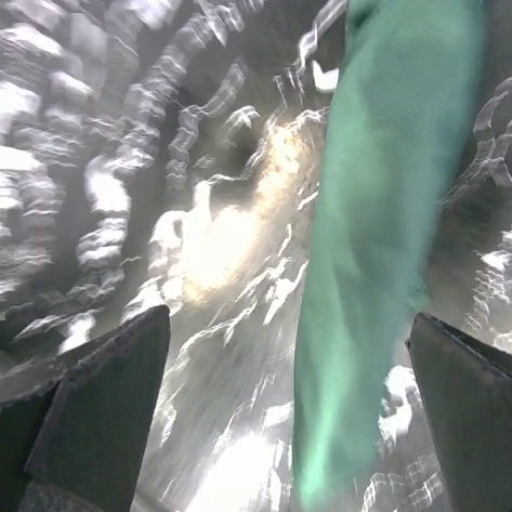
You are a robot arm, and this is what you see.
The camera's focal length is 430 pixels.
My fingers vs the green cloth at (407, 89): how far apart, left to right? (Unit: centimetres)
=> 5.4 centimeters right.
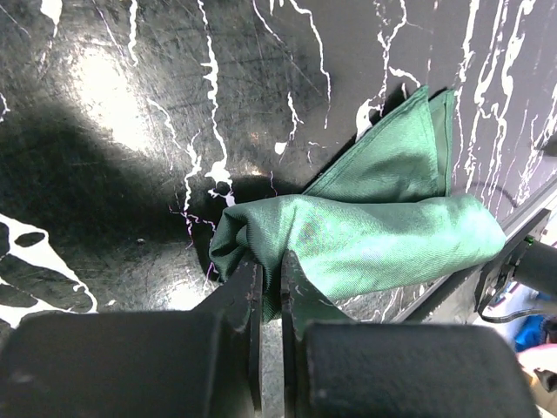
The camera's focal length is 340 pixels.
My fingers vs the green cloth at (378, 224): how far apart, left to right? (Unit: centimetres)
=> 5.3 centimeters right.
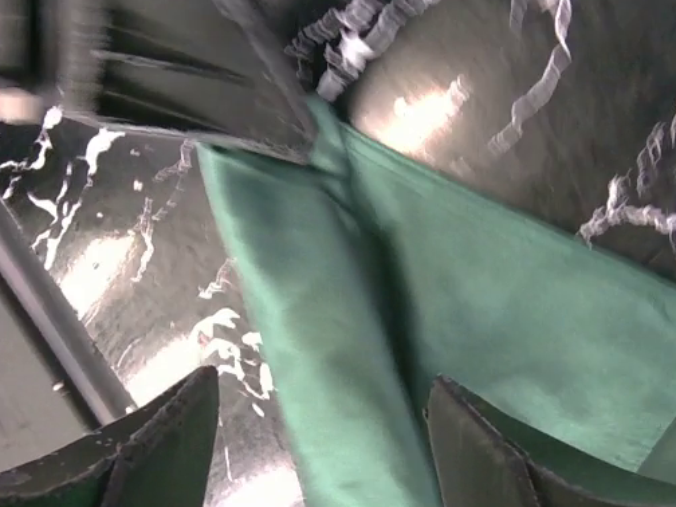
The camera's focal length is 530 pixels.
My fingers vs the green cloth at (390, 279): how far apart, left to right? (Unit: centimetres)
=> 2.8 centimeters right.
